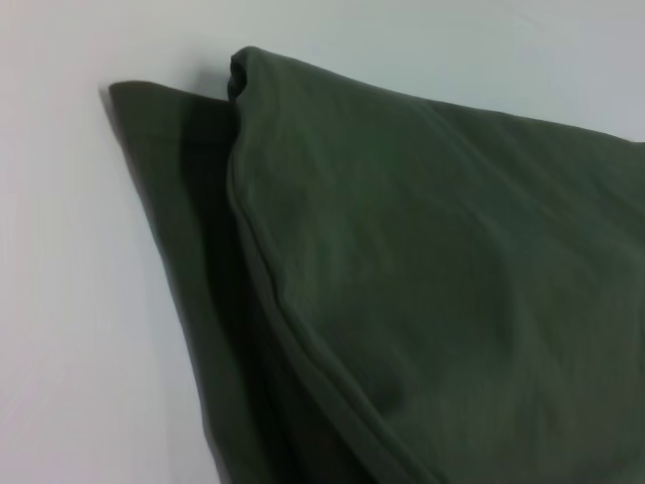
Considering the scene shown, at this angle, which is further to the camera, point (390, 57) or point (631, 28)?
point (631, 28)

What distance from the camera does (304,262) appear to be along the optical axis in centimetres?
21.9

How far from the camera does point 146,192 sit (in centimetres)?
20.4

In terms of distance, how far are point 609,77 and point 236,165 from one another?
47.8cm

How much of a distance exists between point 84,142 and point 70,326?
0.06 metres

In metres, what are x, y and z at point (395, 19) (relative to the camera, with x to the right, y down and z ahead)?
(0.046, -0.131, 0.356)

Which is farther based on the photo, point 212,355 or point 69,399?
point 212,355

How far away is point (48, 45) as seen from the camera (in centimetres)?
20.4

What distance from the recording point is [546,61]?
1.585 feet

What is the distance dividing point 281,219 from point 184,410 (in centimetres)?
7.4

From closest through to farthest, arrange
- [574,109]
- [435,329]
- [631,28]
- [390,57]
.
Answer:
[435,329], [390,57], [574,109], [631,28]

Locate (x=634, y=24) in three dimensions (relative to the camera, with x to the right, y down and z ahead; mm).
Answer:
(363, -253, 705)

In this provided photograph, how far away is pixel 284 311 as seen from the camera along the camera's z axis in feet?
0.66

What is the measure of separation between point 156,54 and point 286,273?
9.8 centimetres

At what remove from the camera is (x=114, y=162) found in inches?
7.99

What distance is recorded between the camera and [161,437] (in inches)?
6.98

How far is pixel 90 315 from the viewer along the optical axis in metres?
0.18
